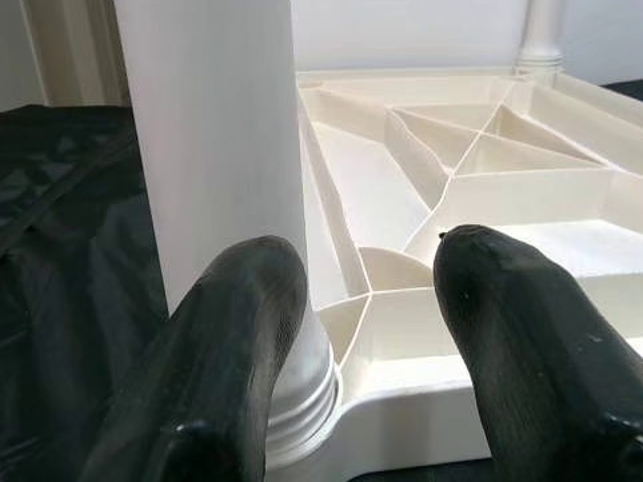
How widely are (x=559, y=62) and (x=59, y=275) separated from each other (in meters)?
0.560

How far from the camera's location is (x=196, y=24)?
0.102 meters

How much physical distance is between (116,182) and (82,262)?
12.4cm

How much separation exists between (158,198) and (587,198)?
0.279 metres

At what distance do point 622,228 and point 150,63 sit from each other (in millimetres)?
288

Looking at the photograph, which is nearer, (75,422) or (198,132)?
(198,132)

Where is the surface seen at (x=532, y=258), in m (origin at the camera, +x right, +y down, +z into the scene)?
(0.031, 0.003, 0.080)

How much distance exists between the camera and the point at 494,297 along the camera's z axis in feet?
0.252

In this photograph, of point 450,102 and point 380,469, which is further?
point 450,102

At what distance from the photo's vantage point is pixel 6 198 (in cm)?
37.1

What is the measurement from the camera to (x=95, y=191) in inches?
14.89

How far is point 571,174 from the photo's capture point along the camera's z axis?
0.319 meters

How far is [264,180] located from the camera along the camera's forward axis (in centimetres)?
11.6

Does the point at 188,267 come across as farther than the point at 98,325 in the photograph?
No

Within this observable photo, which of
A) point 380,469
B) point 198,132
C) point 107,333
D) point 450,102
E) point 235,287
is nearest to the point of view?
point 235,287

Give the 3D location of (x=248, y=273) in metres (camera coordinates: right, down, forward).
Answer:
(-0.011, 0.005, 0.084)

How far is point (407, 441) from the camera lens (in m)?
0.160

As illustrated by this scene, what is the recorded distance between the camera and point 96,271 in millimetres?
276

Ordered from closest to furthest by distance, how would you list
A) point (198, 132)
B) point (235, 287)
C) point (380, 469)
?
point (235, 287)
point (198, 132)
point (380, 469)

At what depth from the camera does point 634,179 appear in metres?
0.313

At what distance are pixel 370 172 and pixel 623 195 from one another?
158 mm

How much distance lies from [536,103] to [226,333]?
20.99 inches

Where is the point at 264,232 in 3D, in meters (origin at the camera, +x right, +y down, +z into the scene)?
(-0.012, -0.002, 0.118)
